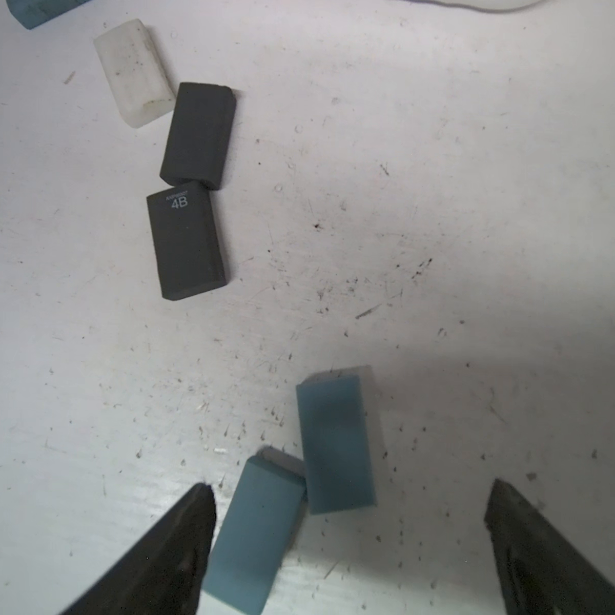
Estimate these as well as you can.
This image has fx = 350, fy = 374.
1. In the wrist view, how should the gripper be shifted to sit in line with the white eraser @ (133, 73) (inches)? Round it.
4 inches left, then 4 inches up.
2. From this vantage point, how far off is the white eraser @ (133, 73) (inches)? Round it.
~6 inches.
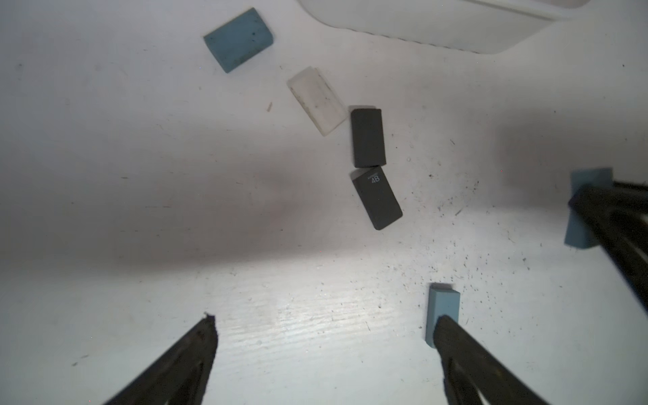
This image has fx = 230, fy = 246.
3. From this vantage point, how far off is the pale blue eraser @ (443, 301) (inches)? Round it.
~8 inches.
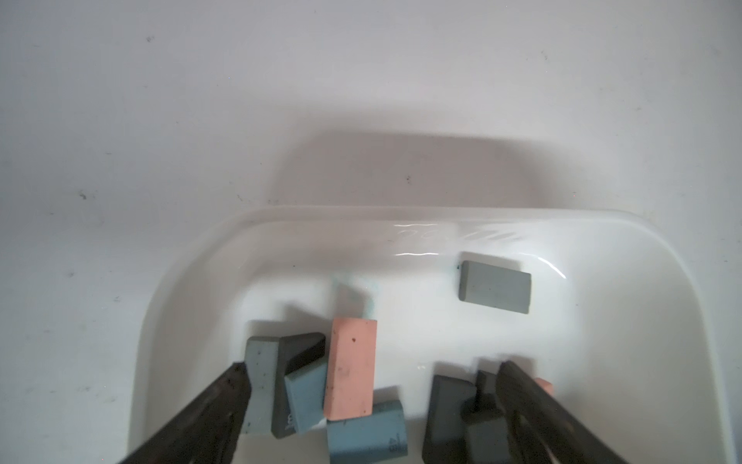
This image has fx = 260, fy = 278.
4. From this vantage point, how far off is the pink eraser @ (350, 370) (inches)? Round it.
~5 inches.
